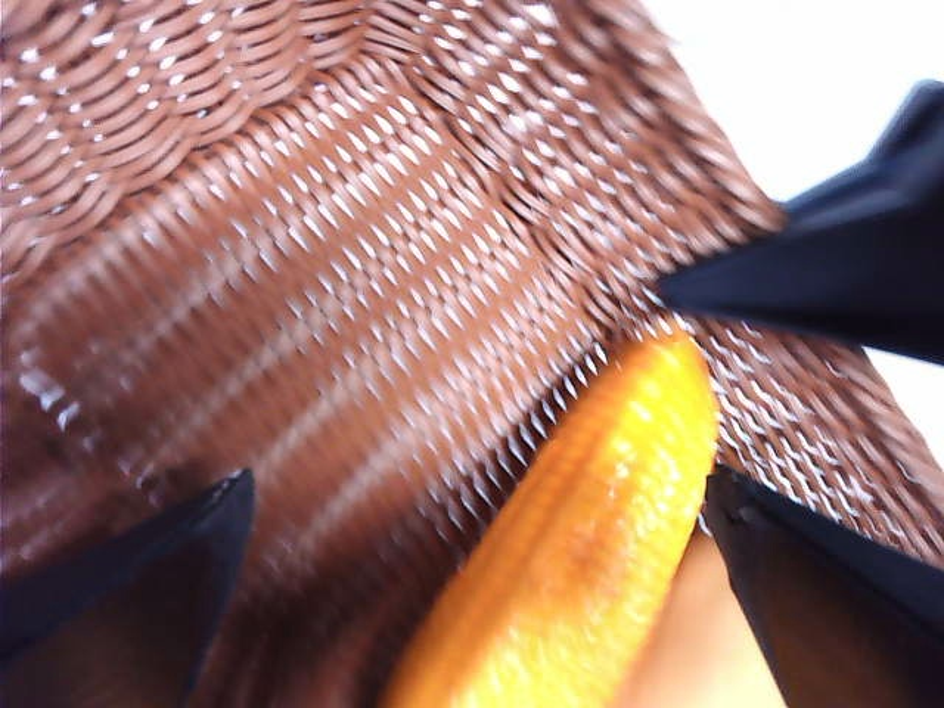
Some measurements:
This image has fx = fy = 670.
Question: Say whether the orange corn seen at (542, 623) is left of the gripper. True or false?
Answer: False

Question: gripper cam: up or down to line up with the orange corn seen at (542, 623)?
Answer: The gripper should go down.

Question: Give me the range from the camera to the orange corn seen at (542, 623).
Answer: Estimated at 14.3 centimeters.

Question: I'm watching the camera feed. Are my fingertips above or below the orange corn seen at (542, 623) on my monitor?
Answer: The fingertips appear above the orange corn seen at (542, 623) in the image.

